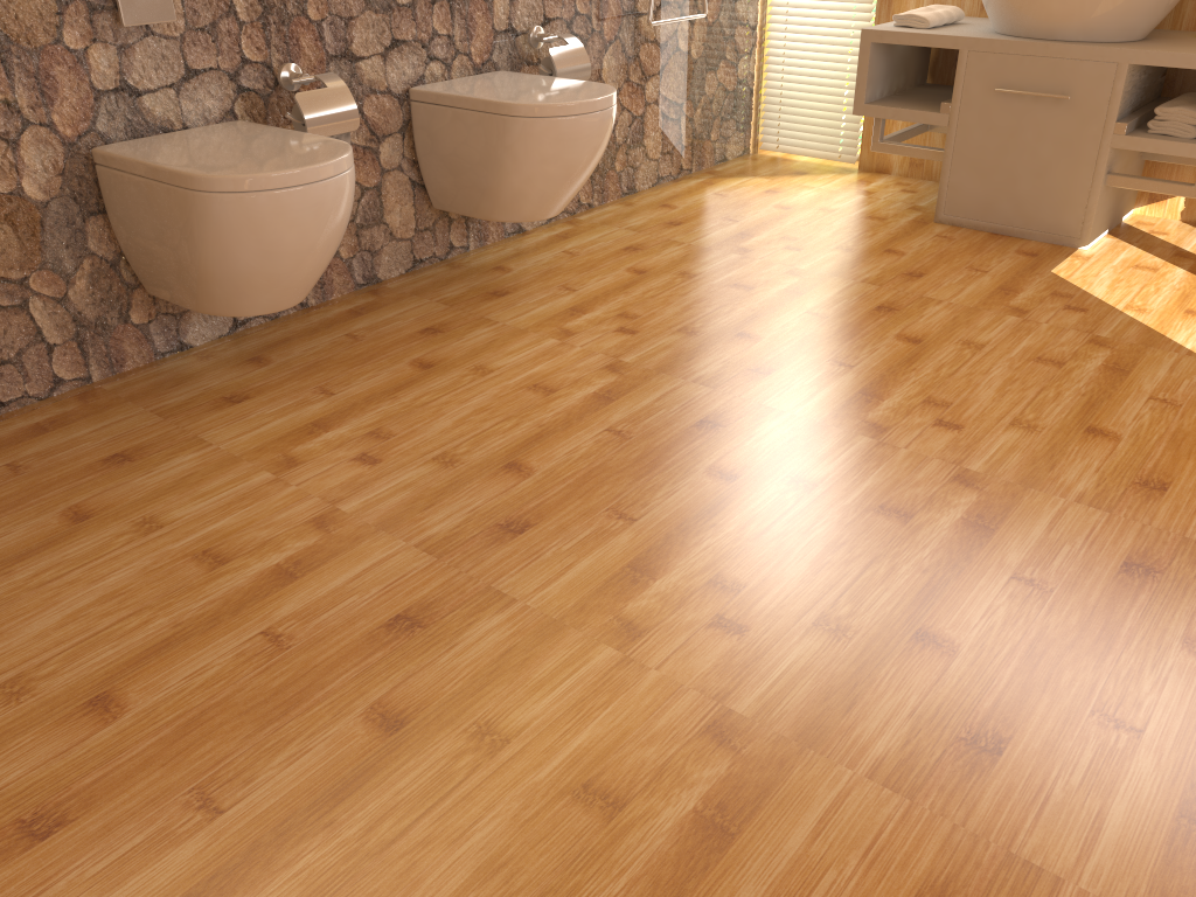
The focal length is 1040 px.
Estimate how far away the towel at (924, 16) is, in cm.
335.1
